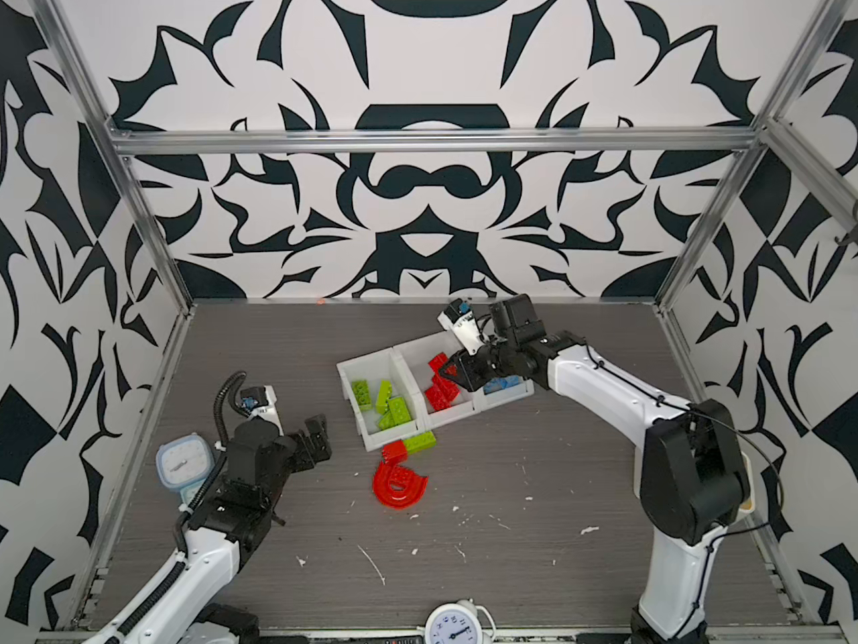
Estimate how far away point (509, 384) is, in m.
1.025
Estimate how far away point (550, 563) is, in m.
0.854
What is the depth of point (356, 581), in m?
0.833
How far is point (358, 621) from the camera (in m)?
0.799
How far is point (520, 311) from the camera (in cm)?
75.4
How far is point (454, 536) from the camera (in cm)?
88.1
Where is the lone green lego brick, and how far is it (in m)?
(360, 387), 1.044 m
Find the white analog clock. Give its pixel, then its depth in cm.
(458, 634), 75.6 cm
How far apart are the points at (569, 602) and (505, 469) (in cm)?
24.5
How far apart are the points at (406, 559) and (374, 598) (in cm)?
8.2
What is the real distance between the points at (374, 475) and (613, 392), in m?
0.493
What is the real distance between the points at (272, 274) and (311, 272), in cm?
9.5
